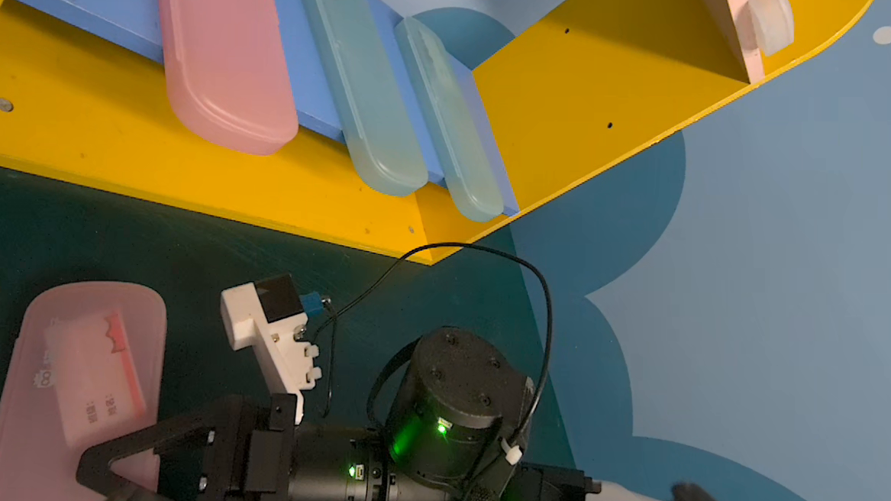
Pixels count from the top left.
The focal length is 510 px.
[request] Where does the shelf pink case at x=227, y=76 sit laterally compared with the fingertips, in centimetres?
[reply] Left by 10.1 cm.
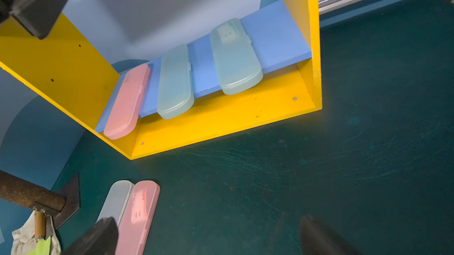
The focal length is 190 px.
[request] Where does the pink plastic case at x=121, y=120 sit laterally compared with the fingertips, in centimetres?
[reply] Left by 17.9 cm.
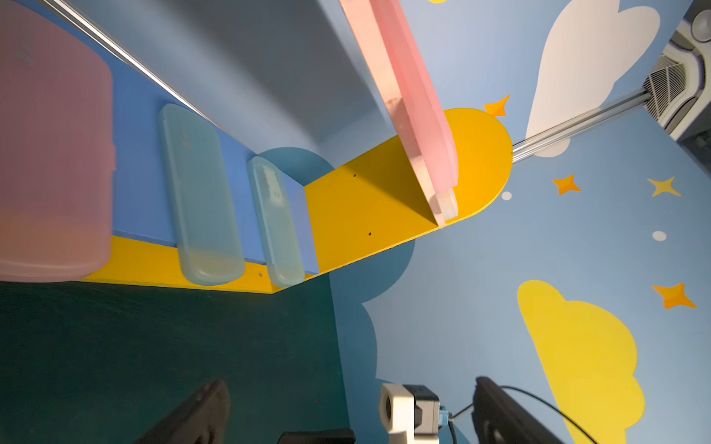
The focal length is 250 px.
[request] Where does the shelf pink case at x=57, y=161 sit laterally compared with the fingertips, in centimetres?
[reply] Left by 22.2 cm.
